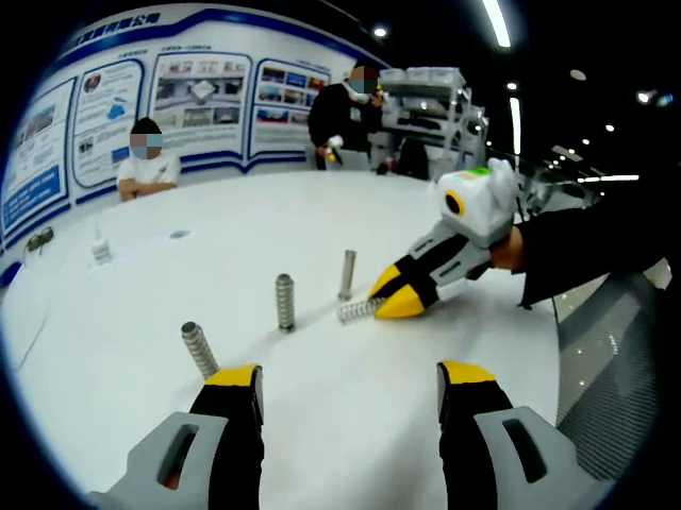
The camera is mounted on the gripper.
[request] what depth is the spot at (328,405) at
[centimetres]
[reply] It's roughly 13.9 cm from the lens.
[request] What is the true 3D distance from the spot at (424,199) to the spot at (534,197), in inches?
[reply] About 223.8 in.
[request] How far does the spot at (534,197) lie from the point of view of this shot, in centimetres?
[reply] 406.9 cm or so.
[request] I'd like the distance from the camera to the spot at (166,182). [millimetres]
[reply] Looks like 988 mm.
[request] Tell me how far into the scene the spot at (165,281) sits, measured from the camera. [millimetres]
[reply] About 226 mm.
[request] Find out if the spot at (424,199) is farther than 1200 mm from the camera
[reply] No.
